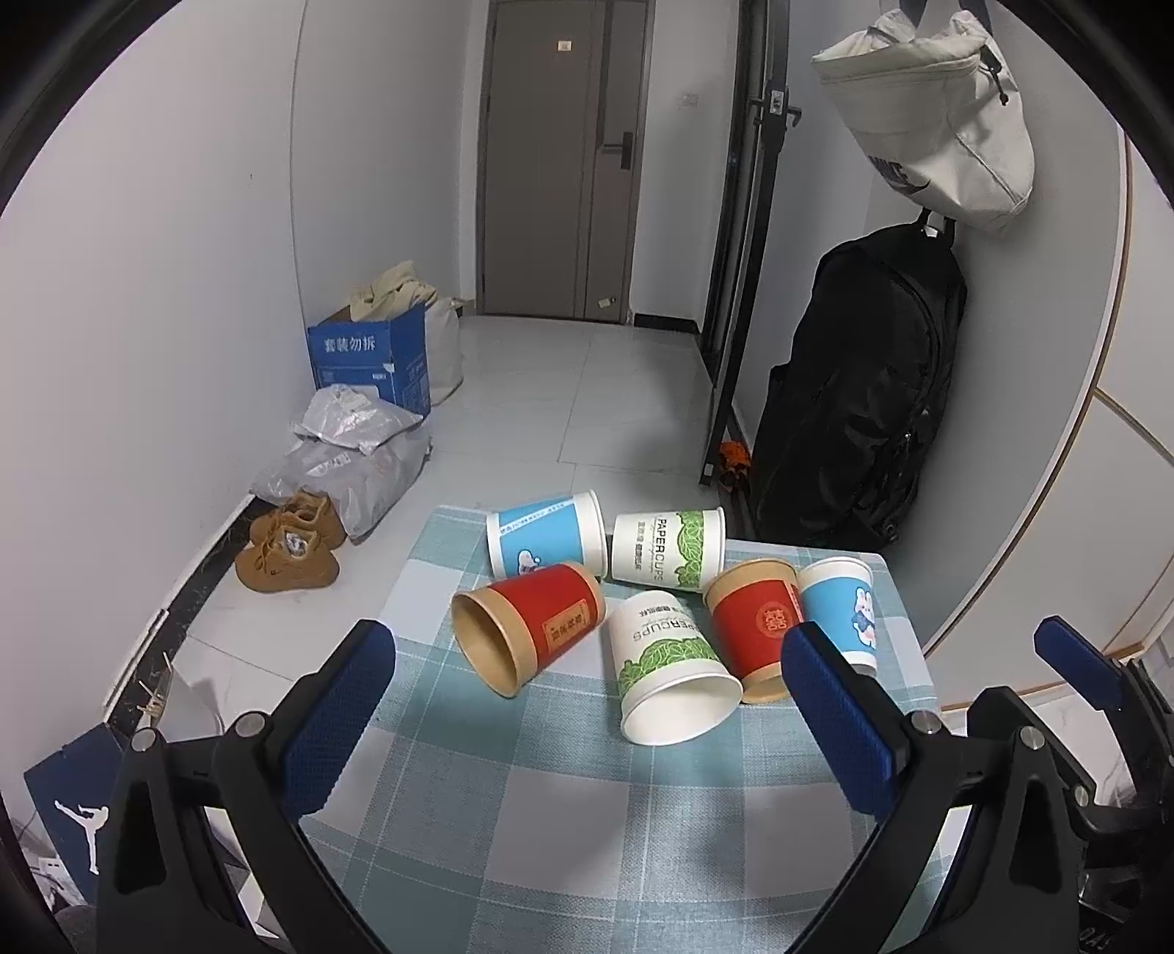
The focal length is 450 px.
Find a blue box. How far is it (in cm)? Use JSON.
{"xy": [381, 356], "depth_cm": 108.4}
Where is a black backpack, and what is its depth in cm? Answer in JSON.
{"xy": [858, 398], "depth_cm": 41.3}
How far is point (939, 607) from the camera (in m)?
0.393
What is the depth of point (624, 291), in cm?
226.9
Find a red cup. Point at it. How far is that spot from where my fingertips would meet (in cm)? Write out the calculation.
Where the fingertips would meet: pixel (584, 617), depth ≈ 13.1 cm
Red cup: pixel (511, 627), depth ≈ 24.0 cm
Forward = object depth − fingertip depth = 24.0 − 13.1 = 10.9 cm
Right of the fingertips ≈ -4.0 cm
Down from the fingertips ≈ 3.5 cm
Distance = √(forward² + right² + down²) = √(10.9² + (-4.0)² + 3.5²) = 12.1 cm
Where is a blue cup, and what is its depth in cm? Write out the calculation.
Location: (540, 534)
Opposite edges: (488, 547), (604, 533)
Size in pixels = √((604 − 488)² + (547 − 533)²) = 117 px
True size ≈ 8.3 cm
Depth = focal length × true size ÷ size in pixels = 450 × 8.3 ÷ 117 = 31.9 cm
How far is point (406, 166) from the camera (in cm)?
133.8
